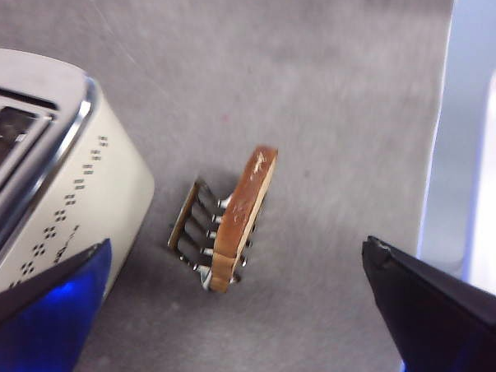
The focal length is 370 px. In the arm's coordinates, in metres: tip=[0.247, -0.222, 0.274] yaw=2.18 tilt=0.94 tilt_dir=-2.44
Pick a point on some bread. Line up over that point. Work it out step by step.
Bread: pixel (245, 216)
Going straight down, the gripper lands at: (276, 353)
Error right in the image ≈ -0.010 m
Error up in the image ≈ 0.072 m
Image right, in the arm's axes = (cos(yaw), sin(yaw)) = (cos(2.18), sin(2.18)) = (-0.572, 0.820)
Image up, in the arm's axes = (-sin(yaw), cos(yaw)) = (-0.820, -0.572)
Move = error right · image right + error up · image up = -0.010 · (-0.572, 0.820) + 0.072 · (-0.820, -0.572) = (-0.053, -0.049) m
Target = tip + move = (0.247, -0.222) + (-0.053, -0.049) = (0.194, -0.271) m
Length of the move = √((-0.053)² + (-0.049)²) = 0.072 m
Lined up to begin with (within 0.02 m)? 0.072 ≥ 0.02, so no
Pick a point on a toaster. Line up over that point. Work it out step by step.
Toaster: pixel (77, 183)
Going straight down, the gripper lands at: (276, 353)
Error right in the image ≈ -0.136 m
Error up in the image ≈ 0.100 m
Image right, in the arm's axes = (cos(yaw), sin(yaw)) = (cos(2.18), sin(2.18)) = (-0.572, 0.820)
Image up, in the arm's axes = (-sin(yaw), cos(yaw)) = (-0.820, -0.572)
Move = error right · image right + error up · image up = -0.136 · (-0.572, 0.820) + 0.100 · (-0.820, -0.572) = (-0.004, -0.169) m
Target = tip + move = (0.247, -0.222) + (-0.004, -0.169) = (0.243, -0.391) m
Length of the move = √((-0.004)² + (-0.169)²) = 0.169 m
Lined up to begin with (within 0.02 m)? 0.169 ≥ 0.02, so no
